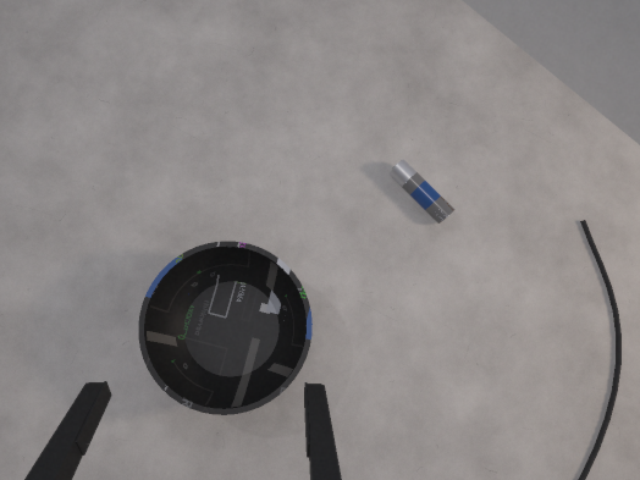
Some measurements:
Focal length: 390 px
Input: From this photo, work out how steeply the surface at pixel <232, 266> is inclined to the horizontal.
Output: approx. 57°
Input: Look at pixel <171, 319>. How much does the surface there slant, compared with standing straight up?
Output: approx. 36°
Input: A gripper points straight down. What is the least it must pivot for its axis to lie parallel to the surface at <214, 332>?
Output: approx. 90°
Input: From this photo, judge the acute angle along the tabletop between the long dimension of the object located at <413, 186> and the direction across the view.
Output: approx. 46°
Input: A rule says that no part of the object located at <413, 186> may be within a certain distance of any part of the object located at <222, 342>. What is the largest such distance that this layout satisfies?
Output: approx. 13.9 centimetres
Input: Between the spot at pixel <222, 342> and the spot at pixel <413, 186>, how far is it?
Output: approx. 21.7 centimetres
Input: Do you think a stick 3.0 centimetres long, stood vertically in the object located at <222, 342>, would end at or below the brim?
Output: yes
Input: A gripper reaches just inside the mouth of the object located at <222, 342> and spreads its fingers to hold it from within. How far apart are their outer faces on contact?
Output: approx. 12.0 centimetres
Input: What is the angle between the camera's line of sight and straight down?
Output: approx. 18°
